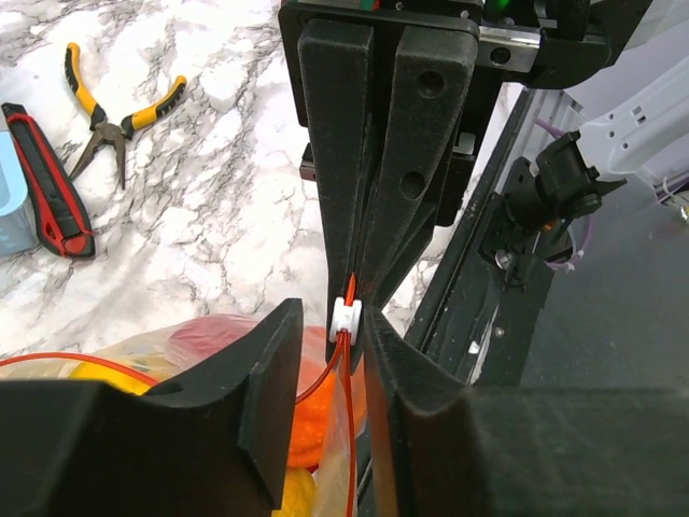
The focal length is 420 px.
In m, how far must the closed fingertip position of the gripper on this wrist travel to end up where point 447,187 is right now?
0.075

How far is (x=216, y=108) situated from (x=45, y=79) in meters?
0.162

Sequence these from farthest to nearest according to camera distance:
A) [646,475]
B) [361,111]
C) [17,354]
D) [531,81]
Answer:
1. [17,354]
2. [531,81]
3. [361,111]
4. [646,475]

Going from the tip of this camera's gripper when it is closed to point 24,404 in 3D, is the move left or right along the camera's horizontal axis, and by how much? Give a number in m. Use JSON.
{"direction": "left", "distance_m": 0.018}

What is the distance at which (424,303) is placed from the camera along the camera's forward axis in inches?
19.14

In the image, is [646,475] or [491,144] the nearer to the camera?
[646,475]

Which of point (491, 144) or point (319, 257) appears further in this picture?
point (491, 144)

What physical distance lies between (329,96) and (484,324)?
0.432 metres

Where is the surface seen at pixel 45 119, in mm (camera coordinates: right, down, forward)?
(-287, -137, 396)

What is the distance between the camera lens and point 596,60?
207mm

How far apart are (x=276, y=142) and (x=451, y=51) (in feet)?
1.300

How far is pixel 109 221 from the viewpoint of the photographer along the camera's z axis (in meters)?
0.386

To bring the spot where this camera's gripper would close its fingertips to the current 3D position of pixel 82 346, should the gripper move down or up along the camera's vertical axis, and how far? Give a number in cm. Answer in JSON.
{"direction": "down", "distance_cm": 4.9}

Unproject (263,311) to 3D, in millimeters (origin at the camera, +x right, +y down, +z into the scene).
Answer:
(-82, 47, 410)

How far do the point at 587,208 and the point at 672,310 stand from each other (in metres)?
0.318

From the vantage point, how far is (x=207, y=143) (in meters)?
0.451

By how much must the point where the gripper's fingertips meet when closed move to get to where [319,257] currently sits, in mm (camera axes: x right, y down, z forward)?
(-24, -25, 305)

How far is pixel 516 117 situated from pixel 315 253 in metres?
0.437

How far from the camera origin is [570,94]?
0.739 meters

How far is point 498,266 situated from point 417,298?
0.439 feet

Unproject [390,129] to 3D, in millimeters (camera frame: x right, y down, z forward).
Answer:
(13, -41, 130)

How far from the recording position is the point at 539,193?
52.8 centimetres

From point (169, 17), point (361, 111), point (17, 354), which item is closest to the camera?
point (361, 111)

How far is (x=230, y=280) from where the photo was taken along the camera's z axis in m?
0.410

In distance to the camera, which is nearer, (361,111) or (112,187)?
(361,111)

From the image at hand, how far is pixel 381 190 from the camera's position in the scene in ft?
0.466

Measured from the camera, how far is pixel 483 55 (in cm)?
12.9
